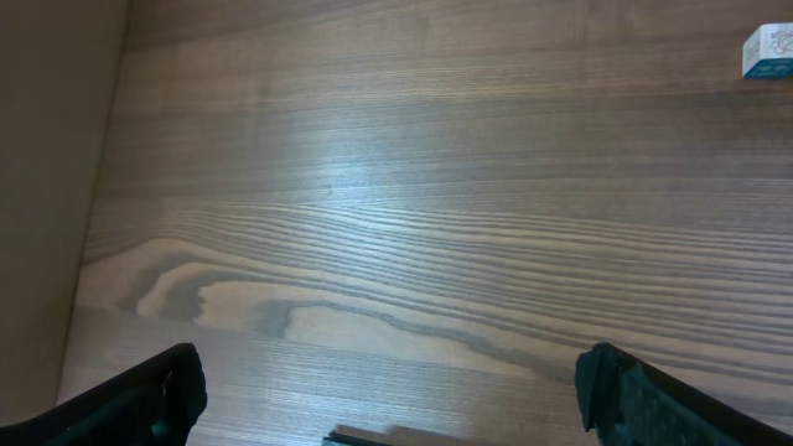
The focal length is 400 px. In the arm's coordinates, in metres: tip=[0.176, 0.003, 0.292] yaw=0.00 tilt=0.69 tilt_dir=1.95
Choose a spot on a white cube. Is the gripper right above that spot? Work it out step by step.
White cube: pixel (770, 43)
Where the gripper would land: (490, 314)
Gap right in the image: about 0.231 m
Gap up in the image: about 0.219 m
Image right, in the arm's axes = (cos(yaw), sin(yaw)) = (cos(0.00), sin(0.00)) = (1.000, 0.000)
Image up, in the arm's axes = (-sin(yaw), cos(yaw)) = (0.000, 1.000)
Move = gap right * image right + gap up * image up = 0.231 * (1.000, 0.000) + 0.219 * (0.000, 1.000) = (0.231, 0.219) m
Target = tip + move = (0.176, 0.003) + (0.231, 0.219) = (0.407, 0.222) m
Distance to move = sqrt(0.231^2 + 0.219^2) = 0.318 m
Lined up (within 0.02 m)? 0.318 >= 0.02, so no
